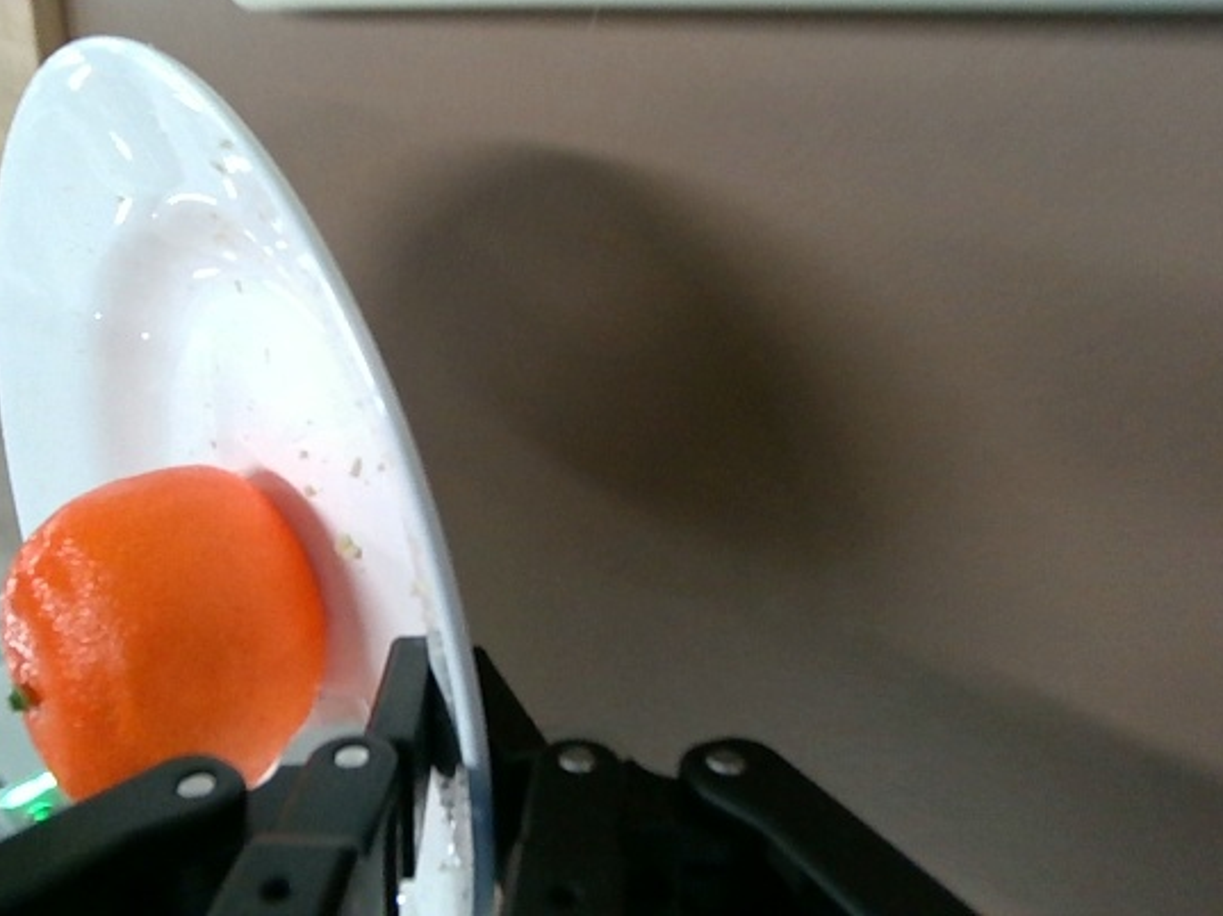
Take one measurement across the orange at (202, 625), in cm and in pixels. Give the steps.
True size ≈ 6.5 cm
Endpoints: (4, 644), (323, 615)
Size in pixels = √((323 − 4)² + (644 − 615)²) = 320 px
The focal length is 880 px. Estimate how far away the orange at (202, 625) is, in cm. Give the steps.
Distance from the camera = focal length × true size ÷ size in pixels = 880 × 6.5 ÷ 320 = 17.9 cm
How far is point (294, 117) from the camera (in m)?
0.283
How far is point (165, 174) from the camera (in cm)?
18.8
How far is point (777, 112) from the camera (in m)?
0.157
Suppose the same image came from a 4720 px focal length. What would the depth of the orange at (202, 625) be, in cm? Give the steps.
Distance from the camera = focal length × true size ÷ size in pixels = 4720 × 6.5 ÷ 320 = 95.9 cm
